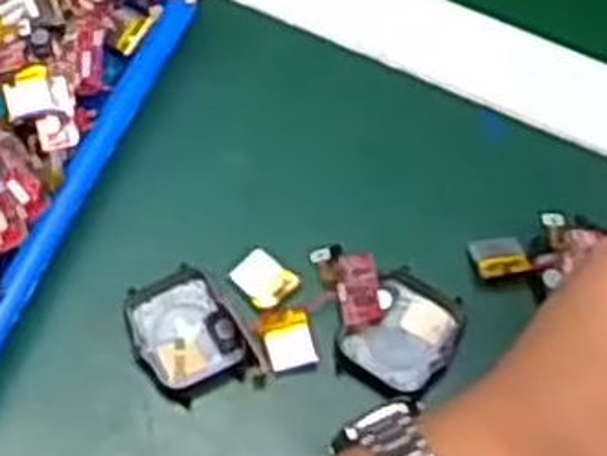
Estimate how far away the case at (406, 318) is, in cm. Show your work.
Edge pixels: (316, 265), (456, 352)
True span ≈ 6.3 cm
Span in pixels = sqrt((456 - 316)^2 + (352 - 265)^2) = 165 px
Focal length ≈ 1220 px
Distance = focal length * true span / span in pixels = 1220 * 6.3 / 165 = 46.6 cm
